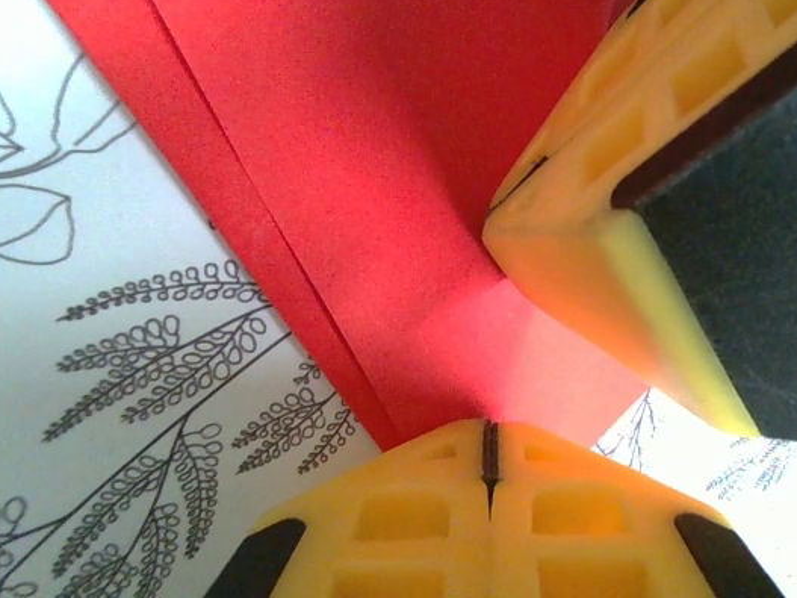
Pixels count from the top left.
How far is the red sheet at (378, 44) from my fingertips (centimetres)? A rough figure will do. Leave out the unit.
6

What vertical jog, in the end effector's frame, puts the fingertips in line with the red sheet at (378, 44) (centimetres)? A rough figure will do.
up by 6

